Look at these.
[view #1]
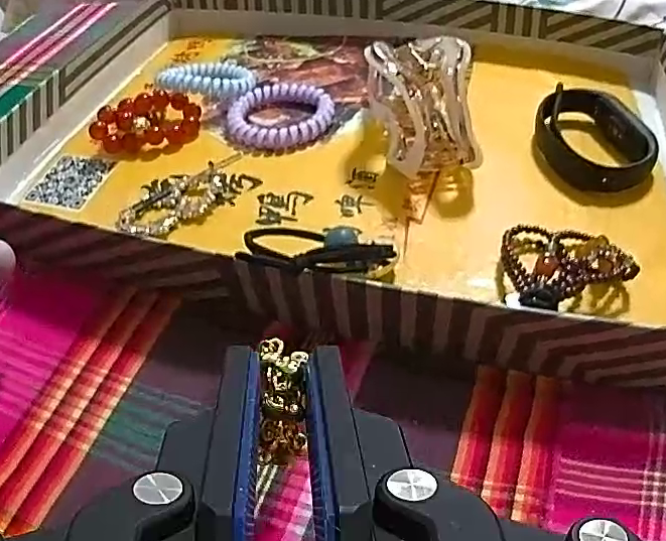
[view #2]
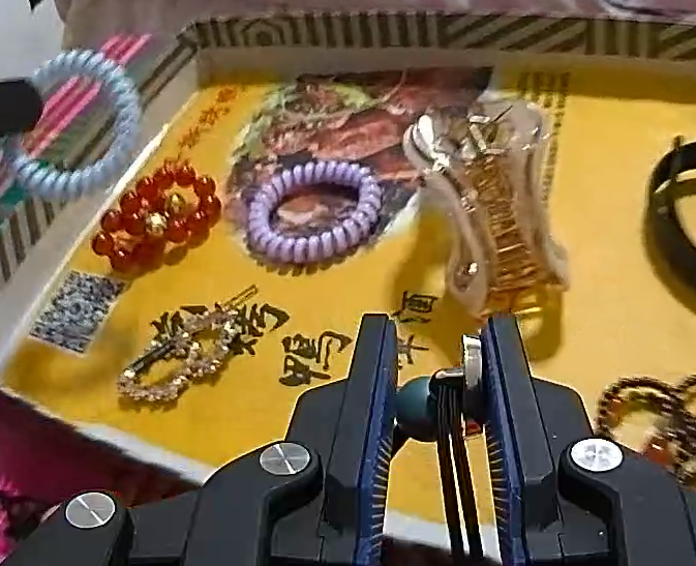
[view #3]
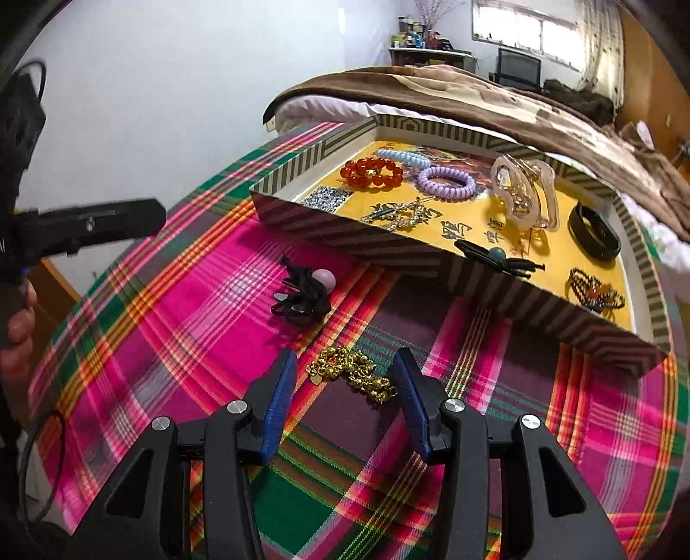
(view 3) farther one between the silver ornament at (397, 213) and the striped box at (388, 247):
the silver ornament
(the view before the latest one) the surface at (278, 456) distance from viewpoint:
8.2 cm
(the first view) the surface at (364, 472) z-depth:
8.8 cm
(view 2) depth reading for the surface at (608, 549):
6.6 cm
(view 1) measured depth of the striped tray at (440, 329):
19.7 cm
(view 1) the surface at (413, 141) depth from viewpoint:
24.8 cm
